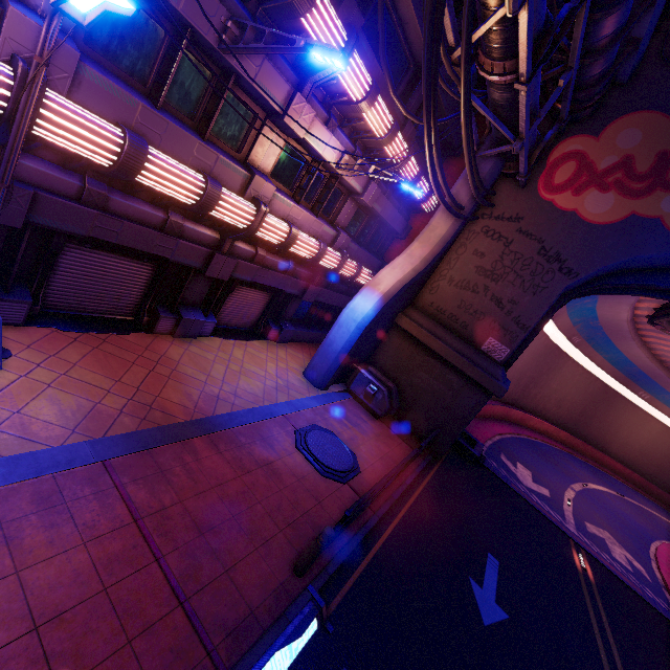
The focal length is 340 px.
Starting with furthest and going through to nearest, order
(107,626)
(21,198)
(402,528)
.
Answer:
(402,528)
(21,198)
(107,626)

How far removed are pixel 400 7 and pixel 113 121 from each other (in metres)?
8.93

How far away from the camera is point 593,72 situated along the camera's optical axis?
1047 centimetres

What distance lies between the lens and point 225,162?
840 cm

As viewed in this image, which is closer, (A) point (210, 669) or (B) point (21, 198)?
(A) point (210, 669)

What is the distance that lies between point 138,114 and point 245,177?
2858 millimetres

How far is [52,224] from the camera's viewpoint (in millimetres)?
6629

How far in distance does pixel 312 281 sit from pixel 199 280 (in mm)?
5139

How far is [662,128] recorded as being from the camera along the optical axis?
37.7 feet

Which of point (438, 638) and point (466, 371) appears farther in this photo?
point (466, 371)

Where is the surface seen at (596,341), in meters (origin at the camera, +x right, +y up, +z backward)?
(22.11, -0.58, -28.36)

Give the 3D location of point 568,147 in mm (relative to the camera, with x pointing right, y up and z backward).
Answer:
(8911, 7156, -12758)

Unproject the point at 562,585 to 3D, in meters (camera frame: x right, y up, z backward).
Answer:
(7.50, -8.26, -11.04)

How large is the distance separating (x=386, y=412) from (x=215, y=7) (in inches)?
502

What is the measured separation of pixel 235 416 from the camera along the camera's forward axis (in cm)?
873

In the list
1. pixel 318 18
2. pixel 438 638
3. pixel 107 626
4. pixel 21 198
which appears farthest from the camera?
pixel 318 18

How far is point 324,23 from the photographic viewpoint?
24.8 ft

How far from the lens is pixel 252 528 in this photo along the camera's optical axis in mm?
6230

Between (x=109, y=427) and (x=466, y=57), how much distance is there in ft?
33.6

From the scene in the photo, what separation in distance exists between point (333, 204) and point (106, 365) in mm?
9682

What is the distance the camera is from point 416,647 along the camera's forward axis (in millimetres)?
6223

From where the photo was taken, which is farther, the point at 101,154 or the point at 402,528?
the point at 402,528

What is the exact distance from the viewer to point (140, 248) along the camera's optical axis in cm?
816
